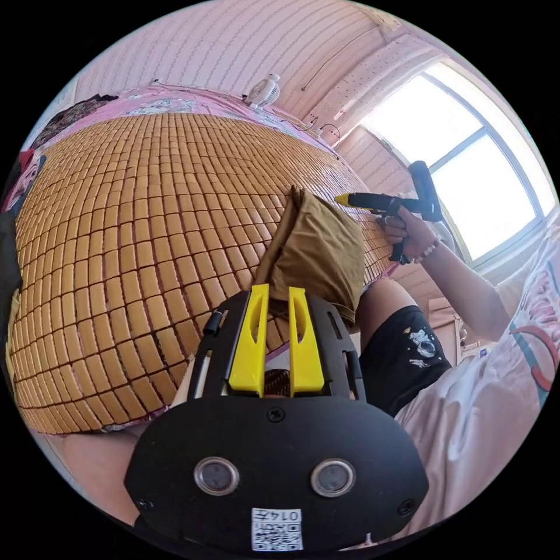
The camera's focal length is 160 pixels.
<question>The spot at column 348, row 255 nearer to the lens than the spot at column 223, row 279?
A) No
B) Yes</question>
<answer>A) No</answer>
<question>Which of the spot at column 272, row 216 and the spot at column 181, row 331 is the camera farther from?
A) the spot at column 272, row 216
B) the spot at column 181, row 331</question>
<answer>A) the spot at column 272, row 216</answer>
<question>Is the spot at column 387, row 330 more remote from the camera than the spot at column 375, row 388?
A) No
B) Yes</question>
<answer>B) Yes</answer>
